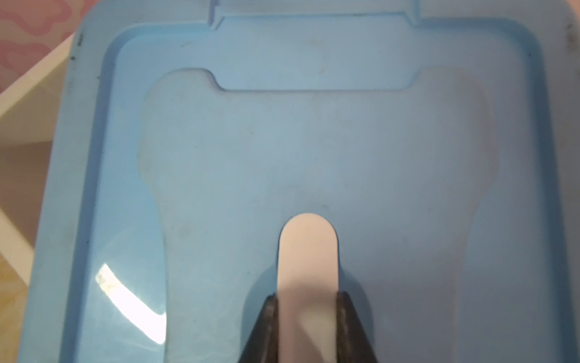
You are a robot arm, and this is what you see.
distance camera to the blue lid at <316, 132>: 10.8 centimeters.
distance the blue lid at <316, 132> to point <95, 206>: 10.1 centimeters.
lens-to-point <440, 147> distance: 10.0 centimeters.
